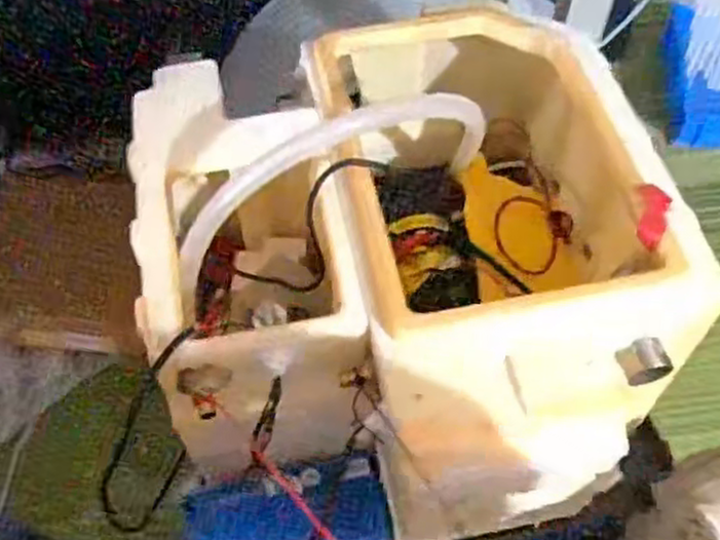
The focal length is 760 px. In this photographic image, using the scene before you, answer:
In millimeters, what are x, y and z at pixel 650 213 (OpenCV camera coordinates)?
(197, -38, 526)

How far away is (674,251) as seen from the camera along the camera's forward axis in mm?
511

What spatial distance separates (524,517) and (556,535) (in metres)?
0.211

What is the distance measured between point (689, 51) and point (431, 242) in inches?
35.19

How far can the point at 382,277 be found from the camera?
1.676 feet

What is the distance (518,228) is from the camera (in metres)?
0.713

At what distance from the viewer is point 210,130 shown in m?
0.616

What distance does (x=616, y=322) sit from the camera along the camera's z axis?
0.495 meters

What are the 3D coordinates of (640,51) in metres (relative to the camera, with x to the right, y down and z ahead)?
(0.518, -0.403, 1.444)

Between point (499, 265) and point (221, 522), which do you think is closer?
point (221, 522)

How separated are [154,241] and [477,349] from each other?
0.776ft

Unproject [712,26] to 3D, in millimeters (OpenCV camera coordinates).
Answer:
(595, -412, 1324)

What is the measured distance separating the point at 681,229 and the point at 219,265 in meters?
0.396

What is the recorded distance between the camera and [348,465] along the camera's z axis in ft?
2.004

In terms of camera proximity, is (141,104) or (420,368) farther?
(141,104)

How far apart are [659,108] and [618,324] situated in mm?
1086

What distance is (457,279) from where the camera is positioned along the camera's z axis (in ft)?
2.112

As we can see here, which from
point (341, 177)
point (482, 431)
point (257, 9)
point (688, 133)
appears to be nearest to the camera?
point (482, 431)

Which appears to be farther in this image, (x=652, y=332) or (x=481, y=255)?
(x=481, y=255)

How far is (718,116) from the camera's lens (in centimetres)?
134.4

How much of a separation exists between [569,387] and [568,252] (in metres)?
0.288

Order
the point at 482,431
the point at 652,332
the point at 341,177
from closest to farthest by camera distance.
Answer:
1. the point at 482,431
2. the point at 652,332
3. the point at 341,177

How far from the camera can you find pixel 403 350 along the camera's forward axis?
0.480 metres
